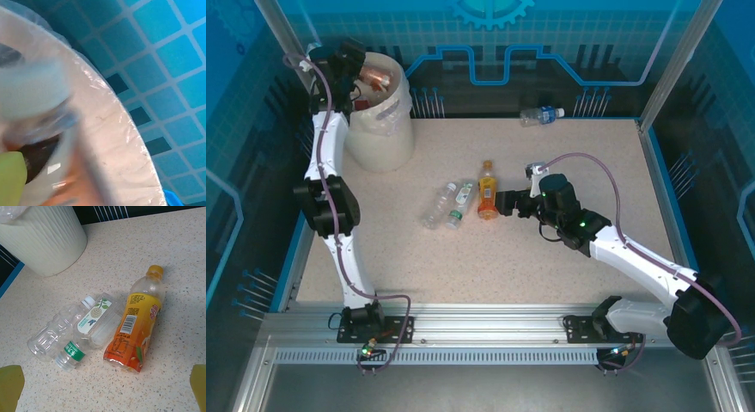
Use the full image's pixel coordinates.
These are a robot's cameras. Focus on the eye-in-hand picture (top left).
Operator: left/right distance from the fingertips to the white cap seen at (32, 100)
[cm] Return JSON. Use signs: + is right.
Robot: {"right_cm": -8.0}
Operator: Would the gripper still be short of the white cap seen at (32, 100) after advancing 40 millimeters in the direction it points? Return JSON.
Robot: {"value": true}
